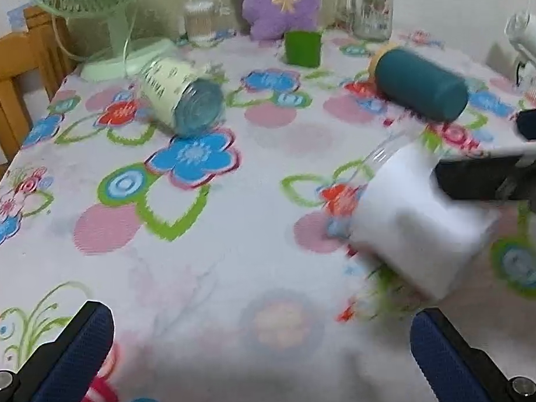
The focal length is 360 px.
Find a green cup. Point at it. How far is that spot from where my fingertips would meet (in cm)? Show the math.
Where the fingertips would meet: at (258, 294), depth ~ 13.1 cm
Green cup: at (303, 46), depth ~ 44.6 cm
Ahead = object depth - fingertip depth = 44.6 - 13.1 = 31.5 cm
Right of the fingertips ~ 6.0 cm
Down from the fingertips ~ -24.2 cm
Straight-line distance = sqrt(ahead**2 + right**2 + down**2) = sqrt(31.5**2 + 6.0**2 + (-24.2)**2) = 40.2 cm
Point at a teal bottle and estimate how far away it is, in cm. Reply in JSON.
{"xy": [423, 84], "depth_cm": 32.4}
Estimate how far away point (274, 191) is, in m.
0.271
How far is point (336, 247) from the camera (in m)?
0.225
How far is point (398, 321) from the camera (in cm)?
18.0
